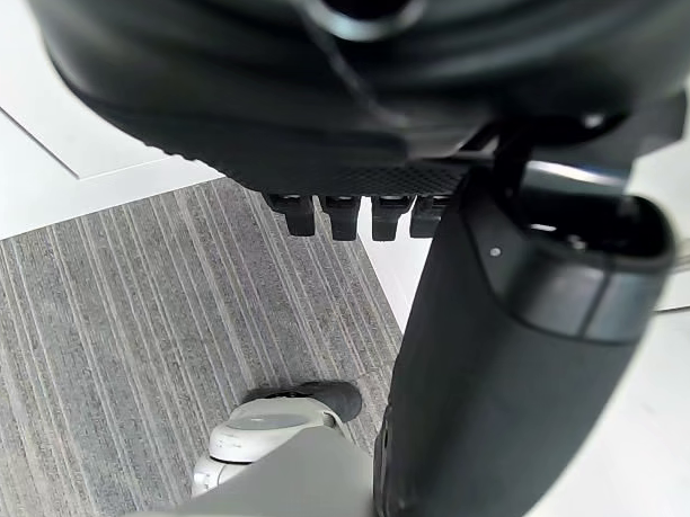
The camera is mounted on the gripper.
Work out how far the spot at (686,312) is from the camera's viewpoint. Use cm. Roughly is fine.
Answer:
15 centimeters.
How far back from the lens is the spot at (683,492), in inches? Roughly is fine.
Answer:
8 inches.
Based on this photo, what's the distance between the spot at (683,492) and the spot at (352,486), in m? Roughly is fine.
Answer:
0.24 meters.
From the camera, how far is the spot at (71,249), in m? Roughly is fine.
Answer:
0.59 meters.
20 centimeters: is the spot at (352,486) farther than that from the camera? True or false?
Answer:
False.
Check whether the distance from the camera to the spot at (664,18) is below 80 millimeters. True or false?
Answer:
True.
